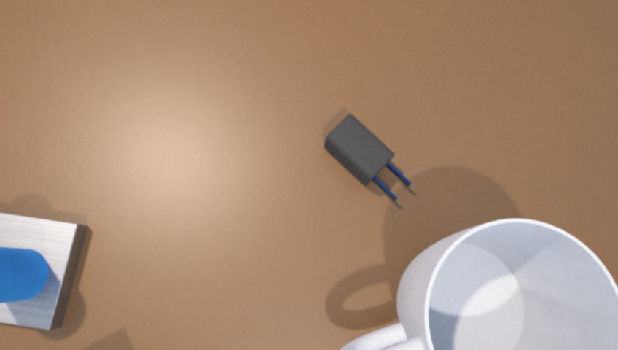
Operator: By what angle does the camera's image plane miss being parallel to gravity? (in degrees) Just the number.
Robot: 77
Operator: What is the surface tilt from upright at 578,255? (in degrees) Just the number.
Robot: 1
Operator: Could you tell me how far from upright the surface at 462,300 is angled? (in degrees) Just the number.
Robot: 90
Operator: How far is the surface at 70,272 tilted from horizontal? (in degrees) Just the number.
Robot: 90
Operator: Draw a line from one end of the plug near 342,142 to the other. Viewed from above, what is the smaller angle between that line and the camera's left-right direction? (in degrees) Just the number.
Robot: 44
